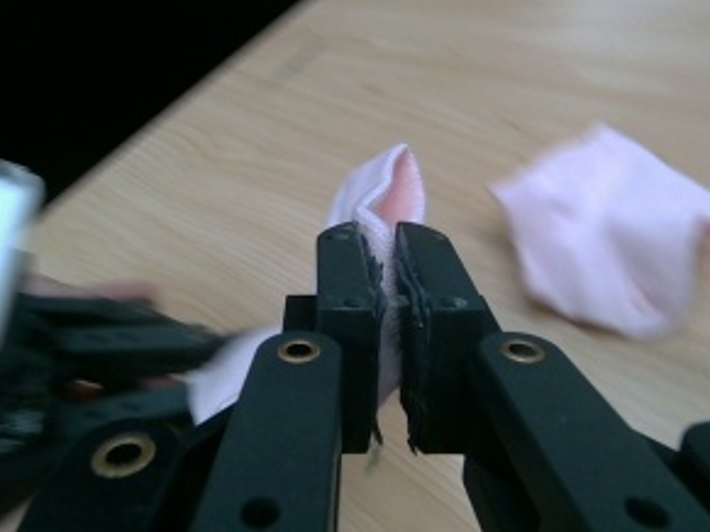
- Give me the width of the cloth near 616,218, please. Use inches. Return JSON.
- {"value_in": 3.6}
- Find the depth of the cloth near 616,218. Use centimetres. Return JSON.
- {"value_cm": 24.6}
